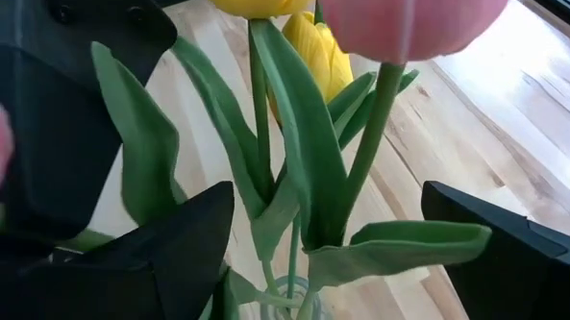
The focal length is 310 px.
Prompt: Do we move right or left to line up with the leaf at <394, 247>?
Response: My answer: right.

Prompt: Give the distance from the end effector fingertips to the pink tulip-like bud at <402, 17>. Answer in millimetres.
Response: Distance is 65mm.

